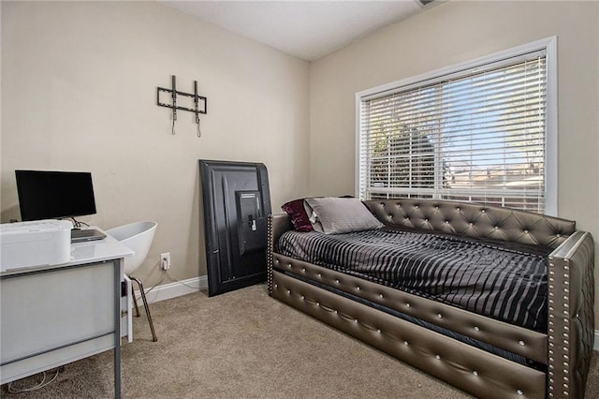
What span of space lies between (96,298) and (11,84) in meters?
1.68

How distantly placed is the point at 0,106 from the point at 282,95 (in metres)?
2.43

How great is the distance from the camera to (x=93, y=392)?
147 cm

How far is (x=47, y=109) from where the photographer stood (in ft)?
6.89

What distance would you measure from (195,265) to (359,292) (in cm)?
168

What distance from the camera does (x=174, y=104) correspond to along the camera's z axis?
269 cm

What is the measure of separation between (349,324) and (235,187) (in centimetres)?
169

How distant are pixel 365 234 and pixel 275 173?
143cm

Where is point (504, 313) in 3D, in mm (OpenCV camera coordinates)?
(909, 506, 1338)

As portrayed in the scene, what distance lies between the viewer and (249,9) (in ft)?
8.73

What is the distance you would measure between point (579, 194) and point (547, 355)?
4.14ft

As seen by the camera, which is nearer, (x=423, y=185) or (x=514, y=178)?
(x=514, y=178)

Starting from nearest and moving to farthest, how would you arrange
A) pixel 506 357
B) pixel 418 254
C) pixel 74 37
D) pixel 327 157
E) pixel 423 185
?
pixel 506 357 → pixel 418 254 → pixel 74 37 → pixel 423 185 → pixel 327 157

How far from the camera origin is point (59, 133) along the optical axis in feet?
7.05

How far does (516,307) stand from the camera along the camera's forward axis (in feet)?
4.30

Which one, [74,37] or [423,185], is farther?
[423,185]

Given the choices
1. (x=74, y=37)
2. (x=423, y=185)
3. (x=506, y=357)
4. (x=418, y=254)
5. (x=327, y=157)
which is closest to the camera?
(x=506, y=357)

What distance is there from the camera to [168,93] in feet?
8.73

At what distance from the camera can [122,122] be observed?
7.93 ft

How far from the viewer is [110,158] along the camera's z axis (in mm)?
2369

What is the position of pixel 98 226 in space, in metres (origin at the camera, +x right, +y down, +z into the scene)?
(-1.54, 0.21, 2.31)

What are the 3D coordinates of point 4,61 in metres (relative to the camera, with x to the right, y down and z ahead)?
(-1.91, -0.89, 1.95)

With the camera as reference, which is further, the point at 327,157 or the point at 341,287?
the point at 327,157
